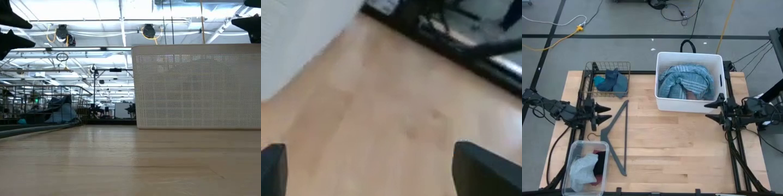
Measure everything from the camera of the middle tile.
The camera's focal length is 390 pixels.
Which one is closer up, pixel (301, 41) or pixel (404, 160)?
pixel (301, 41)
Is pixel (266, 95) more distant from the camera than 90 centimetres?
no
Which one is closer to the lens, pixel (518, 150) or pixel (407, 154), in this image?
pixel (407, 154)
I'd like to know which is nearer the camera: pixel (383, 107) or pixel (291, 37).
pixel (291, 37)
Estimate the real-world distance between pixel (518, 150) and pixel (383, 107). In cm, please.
around 23 centimetres
